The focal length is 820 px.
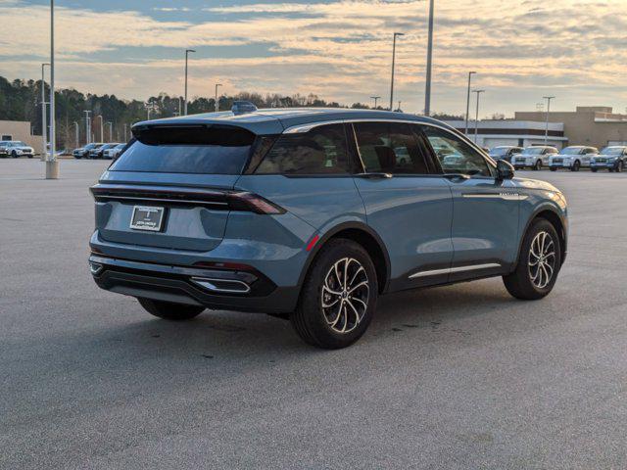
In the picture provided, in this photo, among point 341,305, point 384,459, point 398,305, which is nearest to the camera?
point 384,459

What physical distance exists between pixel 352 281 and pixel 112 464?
2.64 metres

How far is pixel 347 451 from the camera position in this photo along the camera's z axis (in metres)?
4.07

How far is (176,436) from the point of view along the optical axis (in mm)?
4254

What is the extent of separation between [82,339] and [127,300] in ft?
5.00

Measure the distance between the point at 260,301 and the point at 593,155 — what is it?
5817 centimetres

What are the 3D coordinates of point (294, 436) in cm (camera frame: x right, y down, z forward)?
(-10, 105, 427)

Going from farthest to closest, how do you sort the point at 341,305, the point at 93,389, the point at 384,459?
the point at 341,305
the point at 93,389
the point at 384,459

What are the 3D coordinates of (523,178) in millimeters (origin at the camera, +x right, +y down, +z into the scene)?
(2100, -563, 8148)

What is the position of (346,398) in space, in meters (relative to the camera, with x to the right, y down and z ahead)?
(0.20, 0.98, 4.92)

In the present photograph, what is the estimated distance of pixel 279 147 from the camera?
226 inches

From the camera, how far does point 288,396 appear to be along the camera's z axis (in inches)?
195

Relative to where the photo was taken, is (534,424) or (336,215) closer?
(534,424)

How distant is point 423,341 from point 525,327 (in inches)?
41.7

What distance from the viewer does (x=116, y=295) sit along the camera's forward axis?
26.3 ft

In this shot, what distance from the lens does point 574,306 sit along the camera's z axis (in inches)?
306

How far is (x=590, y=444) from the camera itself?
13.9 ft

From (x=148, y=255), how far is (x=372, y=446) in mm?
2356

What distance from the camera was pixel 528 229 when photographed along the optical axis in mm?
7910

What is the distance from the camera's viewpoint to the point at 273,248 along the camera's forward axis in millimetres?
5508

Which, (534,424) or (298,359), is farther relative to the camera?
(298,359)

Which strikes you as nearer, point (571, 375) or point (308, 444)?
point (308, 444)

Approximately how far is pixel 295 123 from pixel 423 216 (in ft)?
4.71
